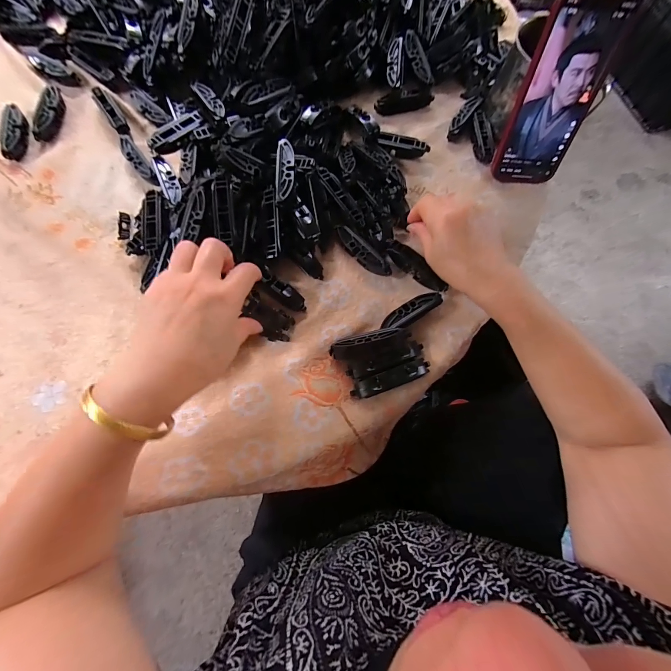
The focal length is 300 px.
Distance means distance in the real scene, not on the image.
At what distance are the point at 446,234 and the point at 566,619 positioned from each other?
0.308m

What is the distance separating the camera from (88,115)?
0.393 m

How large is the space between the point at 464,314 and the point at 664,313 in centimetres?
123.0

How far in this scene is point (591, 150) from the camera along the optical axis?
1.214 metres

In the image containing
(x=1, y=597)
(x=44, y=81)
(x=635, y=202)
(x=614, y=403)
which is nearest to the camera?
(x=1, y=597)

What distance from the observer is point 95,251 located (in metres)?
0.333

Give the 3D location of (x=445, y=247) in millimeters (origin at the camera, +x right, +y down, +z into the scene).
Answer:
(104, -83, 286)

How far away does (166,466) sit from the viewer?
27.9cm

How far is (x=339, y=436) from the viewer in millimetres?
294

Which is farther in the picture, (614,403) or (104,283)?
(104,283)

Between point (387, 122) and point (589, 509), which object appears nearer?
point (589, 509)

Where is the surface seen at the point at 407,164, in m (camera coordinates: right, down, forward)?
(0.090, -0.215, 0.380)

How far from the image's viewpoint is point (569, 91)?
0.307 metres

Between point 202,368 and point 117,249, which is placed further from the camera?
point 117,249

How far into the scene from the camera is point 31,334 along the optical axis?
30.6cm

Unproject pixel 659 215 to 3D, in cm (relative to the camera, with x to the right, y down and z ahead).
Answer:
(109.6, -40.7, 102.4)

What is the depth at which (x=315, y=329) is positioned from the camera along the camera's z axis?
0.323 metres

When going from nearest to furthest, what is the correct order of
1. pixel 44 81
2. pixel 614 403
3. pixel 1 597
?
pixel 1 597, pixel 614 403, pixel 44 81

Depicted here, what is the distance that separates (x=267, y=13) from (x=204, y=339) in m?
0.389

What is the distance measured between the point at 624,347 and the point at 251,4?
4.476ft

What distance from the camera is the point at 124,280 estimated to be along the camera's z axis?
327 millimetres

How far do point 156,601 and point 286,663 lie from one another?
1.002 meters

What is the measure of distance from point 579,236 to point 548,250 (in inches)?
5.87
